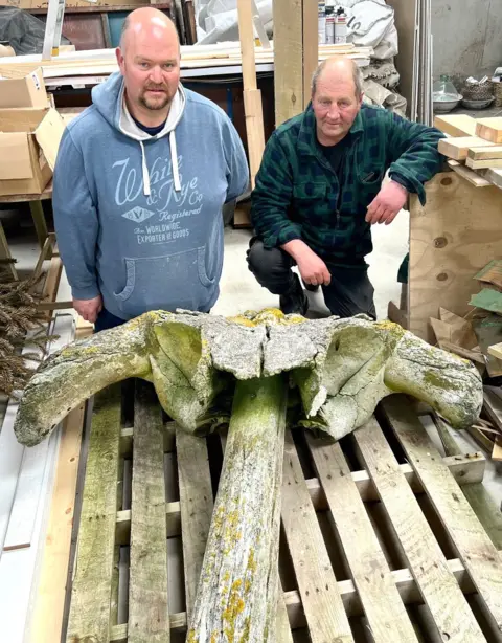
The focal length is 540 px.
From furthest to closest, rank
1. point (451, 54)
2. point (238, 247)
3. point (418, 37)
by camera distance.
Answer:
point (451, 54) > point (418, 37) > point (238, 247)

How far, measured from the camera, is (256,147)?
14.8 feet

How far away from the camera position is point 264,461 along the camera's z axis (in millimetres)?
1812

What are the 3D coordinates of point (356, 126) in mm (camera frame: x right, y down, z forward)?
(527, -979, 2730)

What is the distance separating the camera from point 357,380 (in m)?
2.25

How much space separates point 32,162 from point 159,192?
110 cm

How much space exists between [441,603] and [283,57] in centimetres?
380

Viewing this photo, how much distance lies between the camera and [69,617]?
64.2 inches

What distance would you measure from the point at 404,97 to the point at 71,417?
6.12 meters

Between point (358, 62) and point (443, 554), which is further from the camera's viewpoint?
point (358, 62)

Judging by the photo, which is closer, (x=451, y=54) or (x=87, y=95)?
(x=87, y=95)

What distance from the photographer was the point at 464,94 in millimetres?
7730

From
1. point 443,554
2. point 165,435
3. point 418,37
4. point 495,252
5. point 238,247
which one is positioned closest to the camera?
point 443,554

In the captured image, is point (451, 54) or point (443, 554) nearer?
point (443, 554)

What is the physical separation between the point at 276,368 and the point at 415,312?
132 centimetres

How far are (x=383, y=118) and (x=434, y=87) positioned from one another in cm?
591

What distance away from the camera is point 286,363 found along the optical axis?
1.93m

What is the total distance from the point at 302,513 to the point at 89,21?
8.16 m

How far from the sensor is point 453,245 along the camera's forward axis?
9.22 ft

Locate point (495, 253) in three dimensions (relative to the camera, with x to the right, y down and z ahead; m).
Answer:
(1.28, -0.35, 2.85)

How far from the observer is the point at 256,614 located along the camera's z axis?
141cm

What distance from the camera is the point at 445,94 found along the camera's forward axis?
7598 millimetres

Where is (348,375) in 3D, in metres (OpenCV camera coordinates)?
(0.41, 0.22, 2.26)
